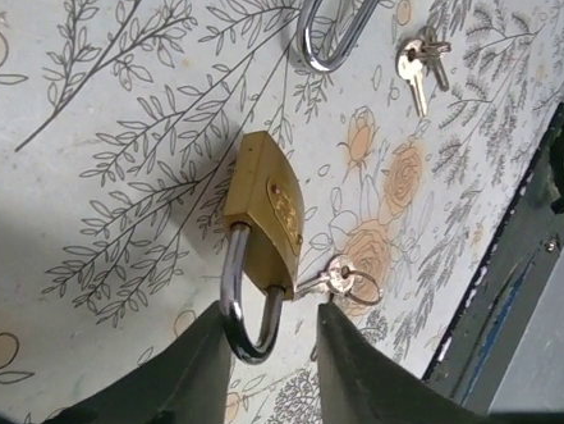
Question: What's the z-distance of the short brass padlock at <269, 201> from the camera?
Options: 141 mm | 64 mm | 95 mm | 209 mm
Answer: 141 mm

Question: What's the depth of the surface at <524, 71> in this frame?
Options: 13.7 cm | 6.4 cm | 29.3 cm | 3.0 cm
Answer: 29.3 cm

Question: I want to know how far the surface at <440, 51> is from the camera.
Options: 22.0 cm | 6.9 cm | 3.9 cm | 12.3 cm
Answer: 22.0 cm

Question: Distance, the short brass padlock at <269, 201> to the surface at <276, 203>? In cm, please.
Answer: 0.4 cm.

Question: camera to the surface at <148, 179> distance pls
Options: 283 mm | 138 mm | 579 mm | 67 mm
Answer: 138 mm

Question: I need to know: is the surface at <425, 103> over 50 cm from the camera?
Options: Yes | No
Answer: No

